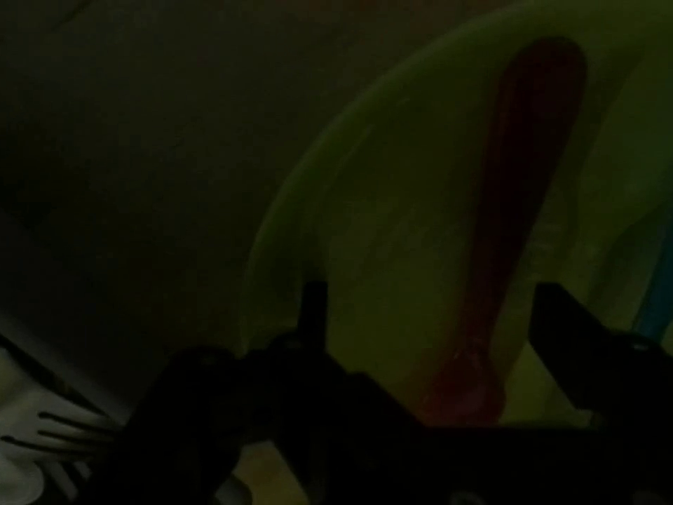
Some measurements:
What is the direct line distance between the point at 512,300 and the point at 542,236, in m?
roughly 0.024m

Of the point at 558,395 and the red spoon at pixel 504,232, which one is farther from the camera?
the point at 558,395

Where along the depth axis is the point at 33,90, counting from the camera, in m?
roughly 0.122m

